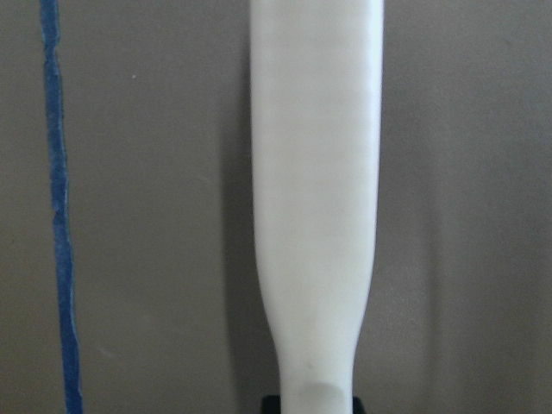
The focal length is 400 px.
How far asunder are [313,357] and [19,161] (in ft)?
0.646

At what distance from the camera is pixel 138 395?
0.736 ft

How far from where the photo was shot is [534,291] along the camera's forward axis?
211 millimetres

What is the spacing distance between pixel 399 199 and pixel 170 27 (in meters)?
0.151

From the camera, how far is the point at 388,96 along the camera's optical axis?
0.208 metres

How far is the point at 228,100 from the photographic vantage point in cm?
21.1

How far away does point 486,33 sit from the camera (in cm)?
20.3

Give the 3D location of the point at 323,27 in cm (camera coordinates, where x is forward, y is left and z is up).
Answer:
(10.2, -1.2, 4.5)

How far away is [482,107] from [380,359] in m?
0.144

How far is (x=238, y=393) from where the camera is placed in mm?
222

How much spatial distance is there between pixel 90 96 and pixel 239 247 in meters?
0.114

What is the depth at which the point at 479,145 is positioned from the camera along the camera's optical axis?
0.207 metres

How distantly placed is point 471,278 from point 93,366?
8.41 inches

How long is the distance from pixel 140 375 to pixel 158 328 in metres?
0.030

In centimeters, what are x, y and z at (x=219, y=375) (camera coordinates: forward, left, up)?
(22.2, 3.2, -9.5)

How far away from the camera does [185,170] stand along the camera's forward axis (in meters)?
0.215

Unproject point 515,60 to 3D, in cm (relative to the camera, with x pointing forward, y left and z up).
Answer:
(20.3, -12.2, 7.4)

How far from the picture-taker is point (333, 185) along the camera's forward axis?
106 mm
